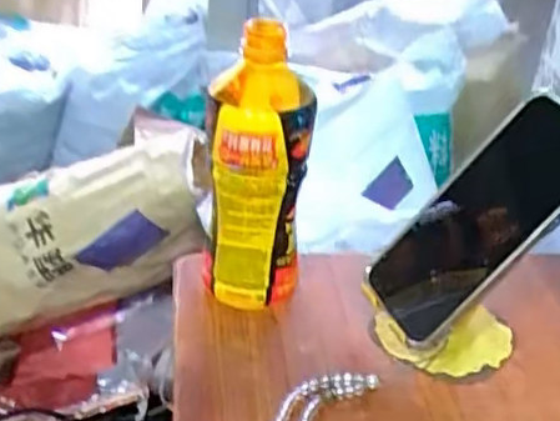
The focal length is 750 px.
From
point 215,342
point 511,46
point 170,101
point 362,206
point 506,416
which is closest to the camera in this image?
point 506,416

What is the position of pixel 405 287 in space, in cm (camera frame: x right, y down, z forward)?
(9.8, 6.0, 57.8)

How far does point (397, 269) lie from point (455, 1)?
39.75 inches

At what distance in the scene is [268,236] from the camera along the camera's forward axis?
1.631 feet

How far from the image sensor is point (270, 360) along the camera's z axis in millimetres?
486

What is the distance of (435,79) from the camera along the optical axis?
46.55 inches

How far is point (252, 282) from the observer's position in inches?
20.12

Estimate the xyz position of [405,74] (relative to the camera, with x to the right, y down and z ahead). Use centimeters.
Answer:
(18.9, -20.3, 114.2)

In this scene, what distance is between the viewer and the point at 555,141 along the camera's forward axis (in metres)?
0.496

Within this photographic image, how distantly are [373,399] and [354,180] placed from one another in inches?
18.79

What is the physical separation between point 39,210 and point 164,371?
244mm

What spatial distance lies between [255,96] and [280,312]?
5.86 inches

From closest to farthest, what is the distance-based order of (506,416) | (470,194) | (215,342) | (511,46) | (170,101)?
(506,416)
(215,342)
(470,194)
(170,101)
(511,46)

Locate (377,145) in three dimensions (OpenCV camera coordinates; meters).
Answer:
(0.124, -0.082, 0.963)

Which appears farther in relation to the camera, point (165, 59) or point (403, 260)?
point (165, 59)

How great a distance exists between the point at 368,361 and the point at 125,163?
402 mm

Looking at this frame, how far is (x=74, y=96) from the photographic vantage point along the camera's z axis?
1.265 meters

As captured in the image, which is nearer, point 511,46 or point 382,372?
point 382,372

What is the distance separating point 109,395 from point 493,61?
109.9 centimetres

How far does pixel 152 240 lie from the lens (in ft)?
2.492

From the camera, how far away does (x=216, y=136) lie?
0.472 meters

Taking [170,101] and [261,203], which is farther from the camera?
[170,101]

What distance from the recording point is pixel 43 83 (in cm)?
131.8
